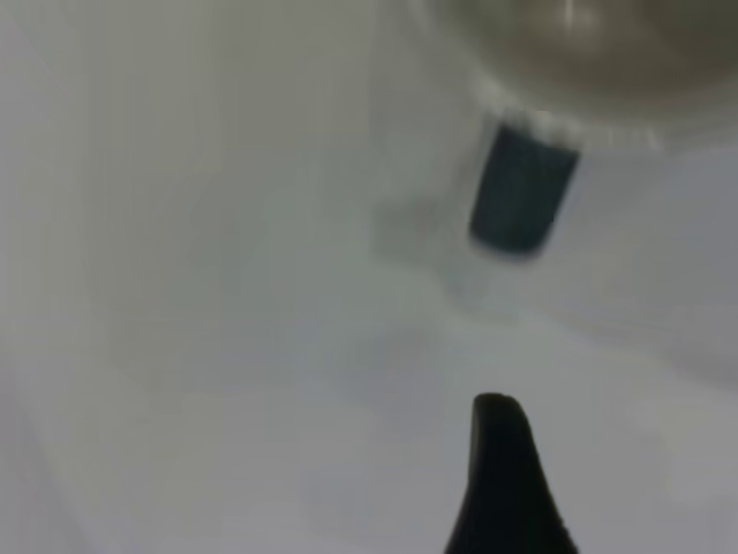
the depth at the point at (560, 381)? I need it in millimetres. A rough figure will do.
240
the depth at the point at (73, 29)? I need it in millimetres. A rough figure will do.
232
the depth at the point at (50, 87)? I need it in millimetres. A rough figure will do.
244
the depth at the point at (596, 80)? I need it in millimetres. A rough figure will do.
194
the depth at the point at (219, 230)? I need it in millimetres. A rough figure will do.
250
